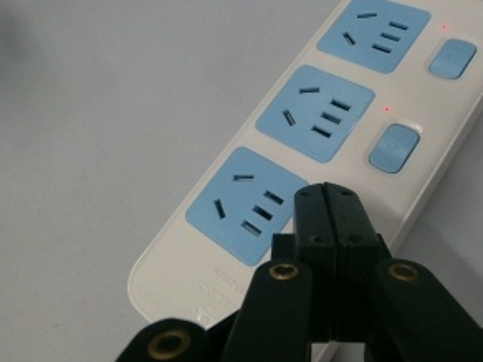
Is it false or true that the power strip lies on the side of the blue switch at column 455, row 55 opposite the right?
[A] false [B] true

[B] true

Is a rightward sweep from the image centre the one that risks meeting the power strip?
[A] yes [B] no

[A] yes

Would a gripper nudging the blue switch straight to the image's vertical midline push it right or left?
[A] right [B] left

[B] left

